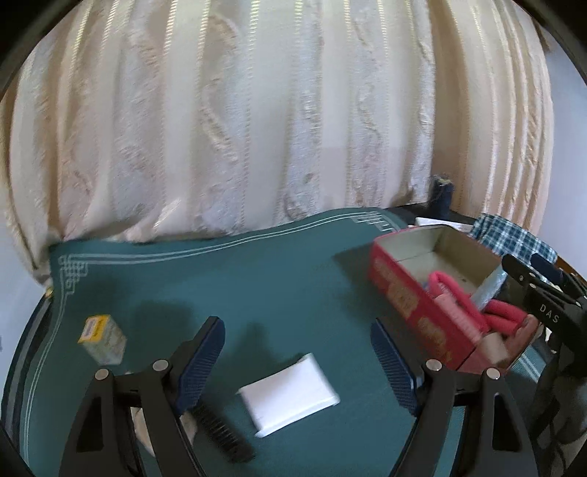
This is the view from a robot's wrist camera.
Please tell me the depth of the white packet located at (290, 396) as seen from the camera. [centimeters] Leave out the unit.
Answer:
17.1
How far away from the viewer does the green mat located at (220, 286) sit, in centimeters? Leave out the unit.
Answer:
32.3
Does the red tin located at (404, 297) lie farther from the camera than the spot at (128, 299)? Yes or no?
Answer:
no
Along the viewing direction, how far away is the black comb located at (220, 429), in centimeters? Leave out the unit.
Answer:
14.3
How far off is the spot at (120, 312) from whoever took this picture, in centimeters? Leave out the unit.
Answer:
27.6
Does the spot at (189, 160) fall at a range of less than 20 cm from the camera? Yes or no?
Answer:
no
